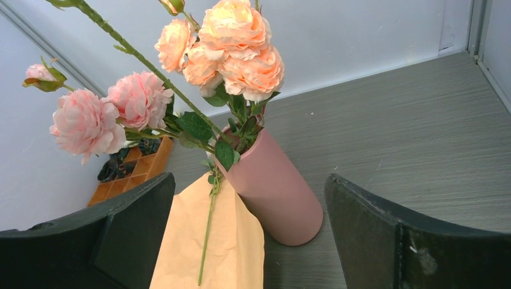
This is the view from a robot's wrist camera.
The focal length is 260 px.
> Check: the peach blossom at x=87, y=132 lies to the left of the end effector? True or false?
true
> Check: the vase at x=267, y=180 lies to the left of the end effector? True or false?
false
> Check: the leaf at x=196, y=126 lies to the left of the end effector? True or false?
true
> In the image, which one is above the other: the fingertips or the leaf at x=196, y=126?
In the image, the leaf at x=196, y=126 is above the fingertips.
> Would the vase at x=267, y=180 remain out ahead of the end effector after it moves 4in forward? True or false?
true
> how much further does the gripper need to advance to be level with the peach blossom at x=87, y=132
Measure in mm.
83mm in the pointing direction.
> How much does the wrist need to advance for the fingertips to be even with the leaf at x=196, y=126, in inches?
Looks like 6in.
